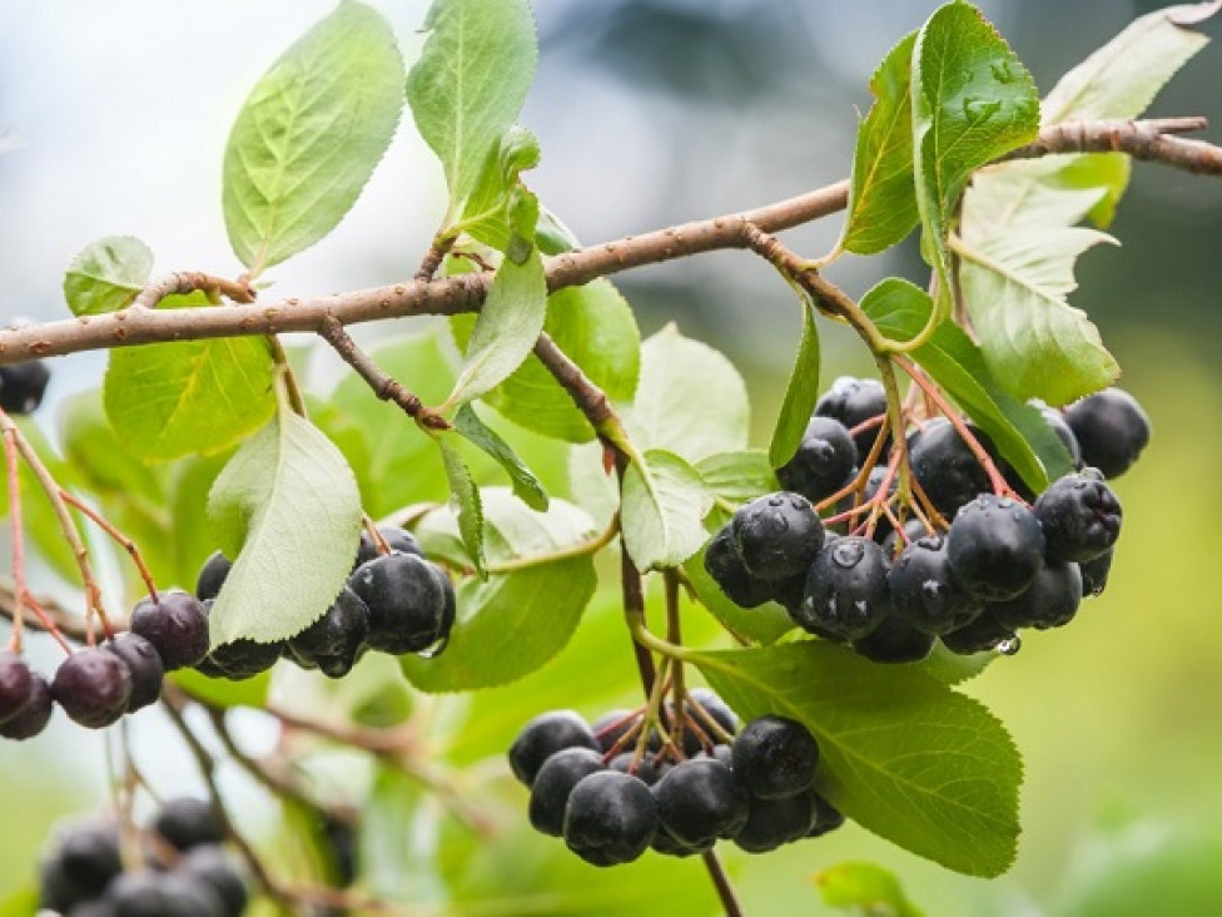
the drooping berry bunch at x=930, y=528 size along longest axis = 1.6 inches
